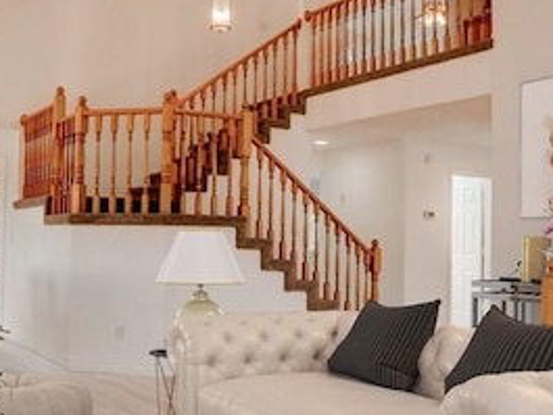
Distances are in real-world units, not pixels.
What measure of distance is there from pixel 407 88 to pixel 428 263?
9.62 ft

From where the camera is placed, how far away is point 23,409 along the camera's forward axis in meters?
3.85

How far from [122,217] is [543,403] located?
5.61 metres

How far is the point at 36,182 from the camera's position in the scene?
846cm

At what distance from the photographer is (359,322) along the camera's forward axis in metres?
3.83

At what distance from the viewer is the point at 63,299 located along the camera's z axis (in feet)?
24.4

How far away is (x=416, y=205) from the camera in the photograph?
31.6ft

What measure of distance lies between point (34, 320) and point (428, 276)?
4480mm

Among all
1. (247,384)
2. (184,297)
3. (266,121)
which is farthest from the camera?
(266,121)

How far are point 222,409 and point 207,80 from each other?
6.66m

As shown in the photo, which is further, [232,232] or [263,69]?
[263,69]

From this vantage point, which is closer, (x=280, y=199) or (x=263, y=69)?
(x=280, y=199)

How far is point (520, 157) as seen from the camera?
20.6 ft

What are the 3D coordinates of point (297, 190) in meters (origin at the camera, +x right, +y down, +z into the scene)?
(0.20, -0.15, 7.81)

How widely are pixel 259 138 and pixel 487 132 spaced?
243cm

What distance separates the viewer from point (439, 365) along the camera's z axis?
3.42m

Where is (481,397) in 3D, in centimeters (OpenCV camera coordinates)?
(52, 48, 208)

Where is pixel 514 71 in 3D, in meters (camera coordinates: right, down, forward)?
(1.81, -1.03, 6.39)

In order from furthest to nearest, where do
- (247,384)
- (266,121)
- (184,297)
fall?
(266,121)
(184,297)
(247,384)

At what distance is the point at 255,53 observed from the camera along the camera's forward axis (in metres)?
9.14

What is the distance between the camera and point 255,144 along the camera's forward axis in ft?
25.3

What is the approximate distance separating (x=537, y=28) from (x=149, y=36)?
15.6ft

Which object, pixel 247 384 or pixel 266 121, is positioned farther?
pixel 266 121
